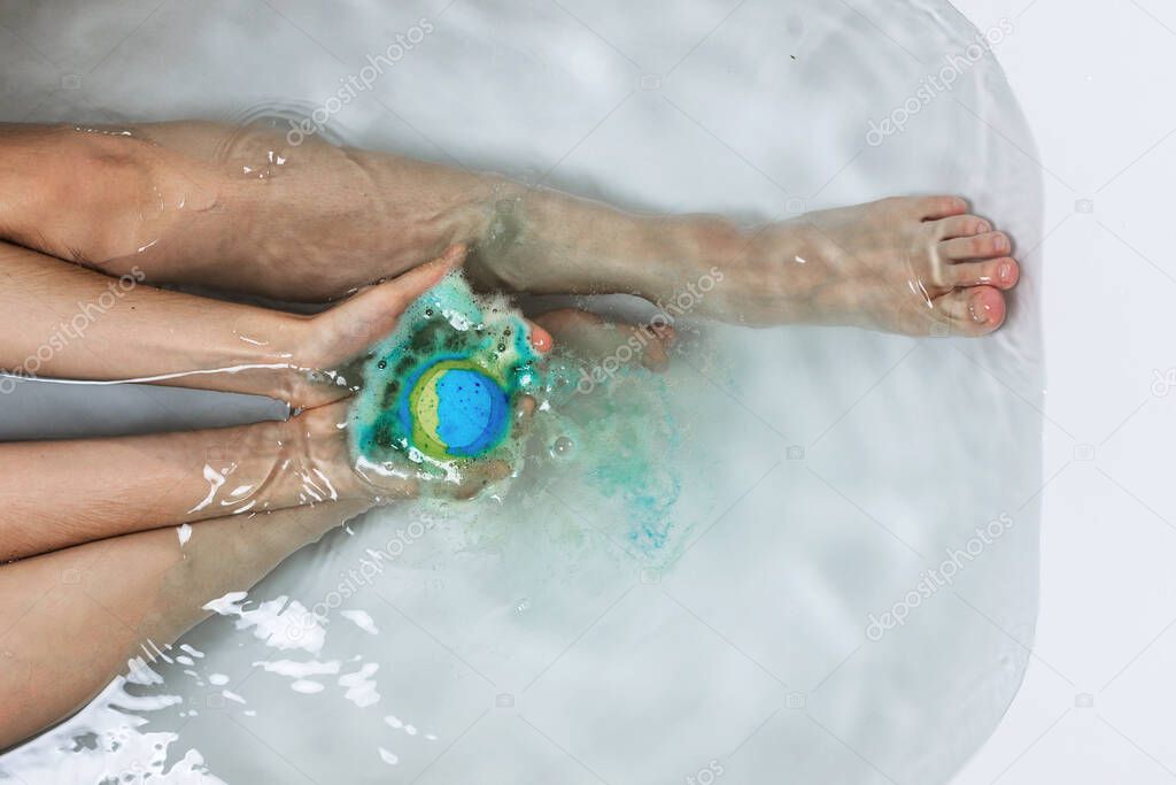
Does the blue center of bath bomb located at (455, 409) measure wider than 10 cm across? Nope.
Need depth of the blue center of bath bomb located at (455, 409) from the camera. Use centimetres. A rough figure will do. Answer in a sentence. The blue center of bath bomb located at (455, 409) is at a depth of 78 cm.
